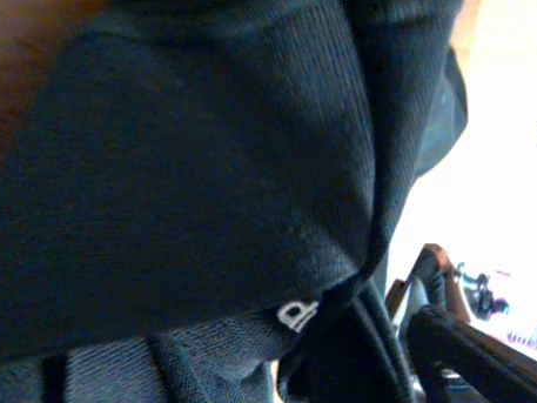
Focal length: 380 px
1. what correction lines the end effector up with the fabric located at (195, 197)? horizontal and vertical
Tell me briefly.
Jog 0.6 cm left and 3.3 cm up.
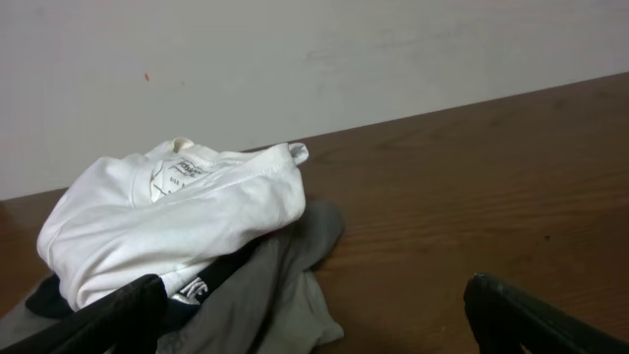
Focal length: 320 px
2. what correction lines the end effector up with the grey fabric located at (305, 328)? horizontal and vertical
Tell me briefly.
Jog 0.9 cm left and 13.9 cm down.
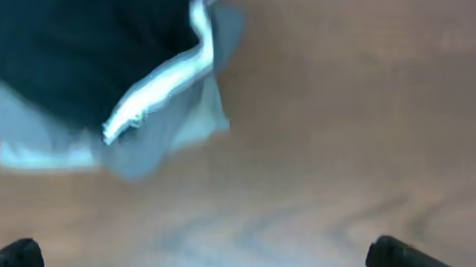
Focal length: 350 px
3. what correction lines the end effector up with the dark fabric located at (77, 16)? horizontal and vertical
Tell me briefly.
Jog 11.0 cm left and 3.2 cm up.
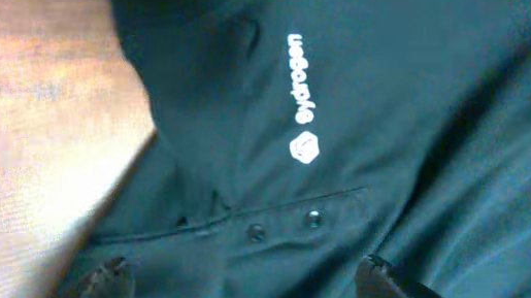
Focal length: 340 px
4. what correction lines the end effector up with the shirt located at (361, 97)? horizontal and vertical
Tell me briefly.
Jog 8.5 cm right and 0.2 cm up.
